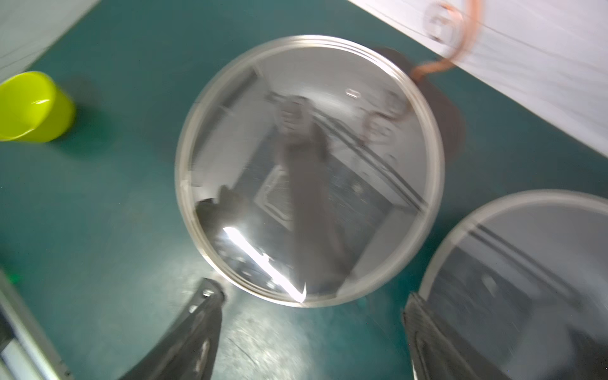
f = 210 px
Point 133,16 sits 18.2 inches from the camera.
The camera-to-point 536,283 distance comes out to 10.7 inches.
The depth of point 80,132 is 16.0 inches.
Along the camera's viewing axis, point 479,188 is 12.7 inches out.
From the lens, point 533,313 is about 10.6 inches away.
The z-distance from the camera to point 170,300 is 12.8 inches.
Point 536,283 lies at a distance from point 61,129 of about 31.0 inches.
